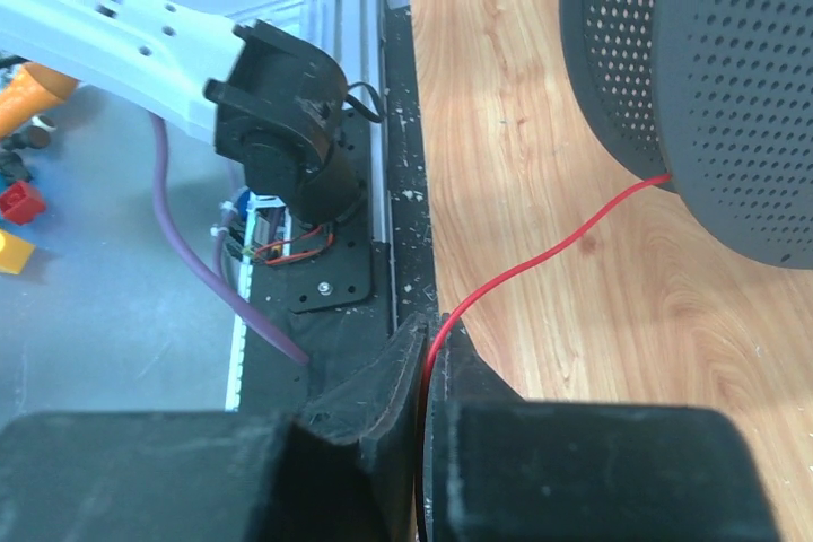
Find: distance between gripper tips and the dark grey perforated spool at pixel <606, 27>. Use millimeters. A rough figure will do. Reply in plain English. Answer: I estimate 124 mm.
